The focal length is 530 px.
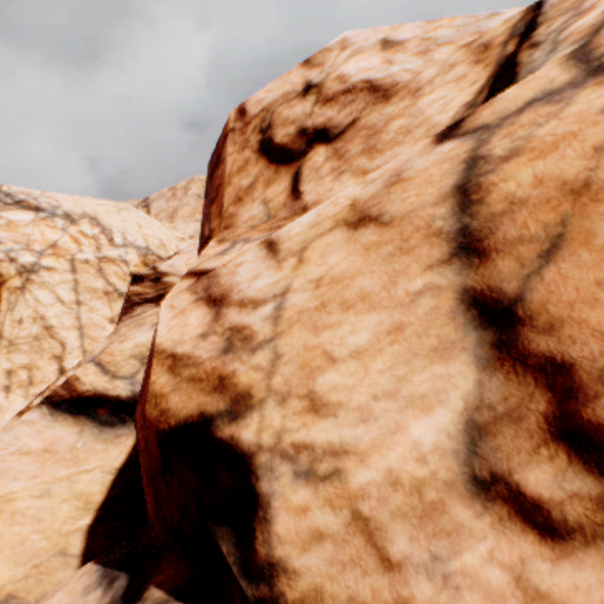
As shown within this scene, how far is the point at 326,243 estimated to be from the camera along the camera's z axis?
3796 mm

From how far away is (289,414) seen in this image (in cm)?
306

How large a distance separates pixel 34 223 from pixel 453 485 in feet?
64.4

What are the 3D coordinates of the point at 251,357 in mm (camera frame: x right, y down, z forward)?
(-333, 365, 3366)

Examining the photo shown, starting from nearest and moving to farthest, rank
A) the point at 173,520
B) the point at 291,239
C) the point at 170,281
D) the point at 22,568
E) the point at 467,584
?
1. the point at 467,584
2. the point at 173,520
3. the point at 291,239
4. the point at 22,568
5. the point at 170,281

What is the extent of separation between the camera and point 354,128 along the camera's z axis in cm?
585

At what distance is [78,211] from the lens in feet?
64.8

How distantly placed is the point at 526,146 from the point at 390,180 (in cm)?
90

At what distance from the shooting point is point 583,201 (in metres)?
2.95

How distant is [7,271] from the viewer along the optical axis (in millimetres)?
17392

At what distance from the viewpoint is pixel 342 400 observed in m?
2.96

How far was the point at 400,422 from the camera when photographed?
277 centimetres

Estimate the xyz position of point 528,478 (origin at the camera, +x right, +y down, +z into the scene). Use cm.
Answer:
(103, 82, 245)

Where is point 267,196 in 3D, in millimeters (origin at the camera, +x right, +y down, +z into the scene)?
(-424, -1217, 6376)

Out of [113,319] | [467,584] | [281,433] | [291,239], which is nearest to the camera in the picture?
[467,584]

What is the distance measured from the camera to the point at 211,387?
3.38 meters

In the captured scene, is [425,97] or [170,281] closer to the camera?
[425,97]

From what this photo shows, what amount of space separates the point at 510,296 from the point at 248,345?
61.7 inches

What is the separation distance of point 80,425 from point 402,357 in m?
5.64

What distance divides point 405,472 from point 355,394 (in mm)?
509

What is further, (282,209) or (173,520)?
(282,209)

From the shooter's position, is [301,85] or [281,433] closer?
[281,433]

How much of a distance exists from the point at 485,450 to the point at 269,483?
3.76 feet
